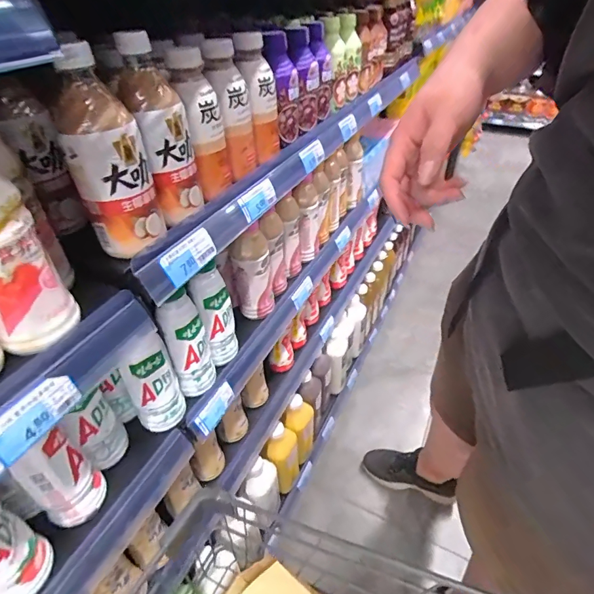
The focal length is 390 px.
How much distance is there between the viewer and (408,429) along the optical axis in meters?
1.42

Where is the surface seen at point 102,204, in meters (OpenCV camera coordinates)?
(-0.181, -0.086, 0.366)

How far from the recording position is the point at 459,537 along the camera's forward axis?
111.6 cm

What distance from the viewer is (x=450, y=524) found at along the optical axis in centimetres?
114.9

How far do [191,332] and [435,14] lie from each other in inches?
51.26

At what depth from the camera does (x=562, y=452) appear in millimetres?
311

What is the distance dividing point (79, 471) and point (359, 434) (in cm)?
110.5

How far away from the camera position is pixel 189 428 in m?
0.58

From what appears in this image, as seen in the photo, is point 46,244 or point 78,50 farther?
point 46,244

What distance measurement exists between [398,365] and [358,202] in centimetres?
81.5

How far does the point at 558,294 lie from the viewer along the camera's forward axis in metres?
0.27

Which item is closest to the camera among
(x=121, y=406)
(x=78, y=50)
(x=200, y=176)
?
(x=78, y=50)

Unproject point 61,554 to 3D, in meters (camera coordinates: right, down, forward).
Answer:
(-0.266, 0.291, 0.445)

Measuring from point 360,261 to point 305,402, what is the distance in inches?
19.95

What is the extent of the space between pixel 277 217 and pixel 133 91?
0.35 metres

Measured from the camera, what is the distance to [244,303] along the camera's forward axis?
0.71 meters

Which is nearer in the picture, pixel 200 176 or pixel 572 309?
pixel 572 309

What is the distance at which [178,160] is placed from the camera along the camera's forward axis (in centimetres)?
41.7

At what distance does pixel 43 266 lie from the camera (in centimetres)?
32.0

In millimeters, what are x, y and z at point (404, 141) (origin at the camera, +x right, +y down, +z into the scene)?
(100, -144, 367)

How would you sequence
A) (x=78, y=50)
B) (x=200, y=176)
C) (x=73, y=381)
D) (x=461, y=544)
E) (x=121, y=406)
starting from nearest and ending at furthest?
1. (x=78, y=50)
2. (x=73, y=381)
3. (x=200, y=176)
4. (x=121, y=406)
5. (x=461, y=544)

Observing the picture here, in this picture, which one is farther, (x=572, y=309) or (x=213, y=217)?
(x=213, y=217)

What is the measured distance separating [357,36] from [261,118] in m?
0.38
